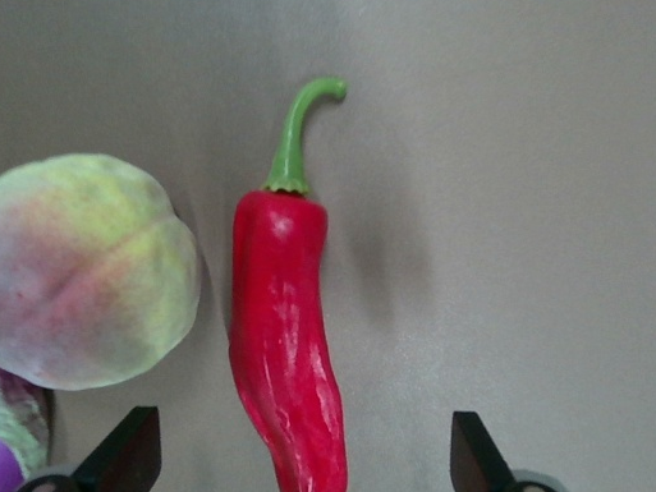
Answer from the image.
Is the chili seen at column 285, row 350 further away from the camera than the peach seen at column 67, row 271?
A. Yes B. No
A

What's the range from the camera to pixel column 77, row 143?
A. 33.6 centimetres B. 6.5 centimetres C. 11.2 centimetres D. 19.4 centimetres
D

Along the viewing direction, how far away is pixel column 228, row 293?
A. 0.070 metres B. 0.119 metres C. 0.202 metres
C

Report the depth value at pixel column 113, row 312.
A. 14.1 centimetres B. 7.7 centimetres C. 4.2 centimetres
A

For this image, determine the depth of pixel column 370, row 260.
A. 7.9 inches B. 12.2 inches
A

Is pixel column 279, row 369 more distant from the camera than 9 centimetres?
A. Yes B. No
A

